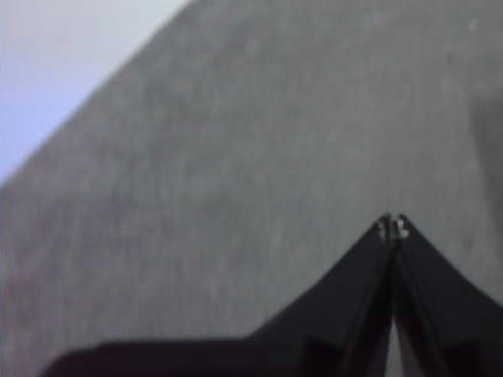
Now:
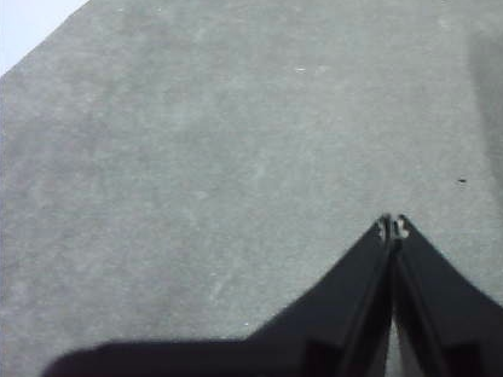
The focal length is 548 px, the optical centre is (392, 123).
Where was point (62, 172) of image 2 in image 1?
[90, 246]
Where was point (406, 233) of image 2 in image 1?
on the gripper
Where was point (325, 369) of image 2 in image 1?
on the gripper
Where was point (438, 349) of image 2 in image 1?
on the gripper
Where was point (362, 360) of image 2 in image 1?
on the gripper
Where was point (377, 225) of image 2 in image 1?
on the gripper
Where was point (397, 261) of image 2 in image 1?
on the gripper
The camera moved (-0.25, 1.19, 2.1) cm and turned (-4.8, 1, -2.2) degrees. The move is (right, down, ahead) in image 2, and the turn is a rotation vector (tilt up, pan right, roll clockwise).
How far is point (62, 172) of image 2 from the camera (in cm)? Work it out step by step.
Same point in image 1: (90, 246)
Lens distortion: small
Without the rotation = (90, 246) rotated by (4.8, -1, 2.2) degrees = (78, 188)
Shift in x = 78 - 62 = 16 px
Pixels from centre = 78 - 392 = -314 px
Depth = (focal length * move right - pixels from centre * move ahead) / shift = (548 * (-0.25) - (-314) * 2.1) / 16 = (-137 - (-659.4)) / 16 = 522.4 / 16 = 32.6 cm
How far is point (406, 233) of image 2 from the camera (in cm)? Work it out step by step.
Same point in image 1: it moves with the camera, so can't triangulate
Depth ~ 11.9 cm
